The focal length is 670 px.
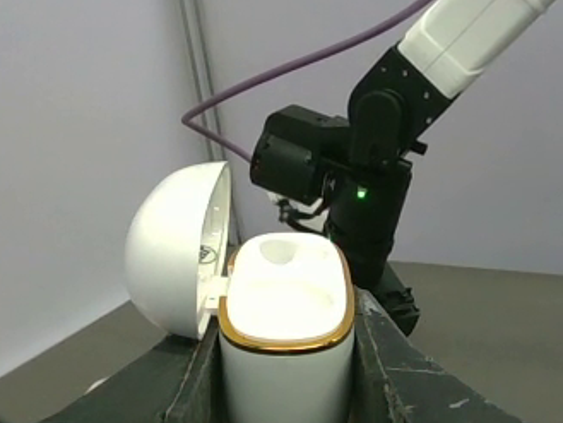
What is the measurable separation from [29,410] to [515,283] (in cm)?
55.0

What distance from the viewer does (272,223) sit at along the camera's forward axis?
107.2cm

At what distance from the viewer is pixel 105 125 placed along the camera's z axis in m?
0.905

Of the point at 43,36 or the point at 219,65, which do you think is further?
the point at 219,65

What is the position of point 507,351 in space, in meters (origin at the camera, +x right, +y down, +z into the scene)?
(0.217, 0.135, 0.637)

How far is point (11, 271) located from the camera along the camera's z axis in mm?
795

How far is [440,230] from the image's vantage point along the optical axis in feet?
2.971

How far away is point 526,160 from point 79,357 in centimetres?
57.9

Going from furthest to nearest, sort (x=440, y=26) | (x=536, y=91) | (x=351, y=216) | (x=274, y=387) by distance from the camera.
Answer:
(x=536, y=91) > (x=351, y=216) > (x=440, y=26) > (x=274, y=387)

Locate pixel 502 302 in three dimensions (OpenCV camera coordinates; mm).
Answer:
(244, 100, 736)

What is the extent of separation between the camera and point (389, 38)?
0.850 m

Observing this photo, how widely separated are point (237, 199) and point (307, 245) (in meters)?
0.972

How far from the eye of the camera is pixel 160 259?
0.105m

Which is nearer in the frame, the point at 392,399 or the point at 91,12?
the point at 392,399

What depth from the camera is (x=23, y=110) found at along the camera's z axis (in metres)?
0.801

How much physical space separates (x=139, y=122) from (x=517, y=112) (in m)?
0.510

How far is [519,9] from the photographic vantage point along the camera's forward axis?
1.385 feet

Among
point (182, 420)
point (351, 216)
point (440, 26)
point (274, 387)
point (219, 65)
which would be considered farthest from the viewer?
point (219, 65)

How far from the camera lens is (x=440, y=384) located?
94mm

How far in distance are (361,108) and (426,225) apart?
478 mm

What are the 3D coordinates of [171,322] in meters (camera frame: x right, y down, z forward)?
(-0.018, 0.018, 0.110)

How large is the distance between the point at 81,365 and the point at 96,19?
44.9 cm

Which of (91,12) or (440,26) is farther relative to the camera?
(91,12)
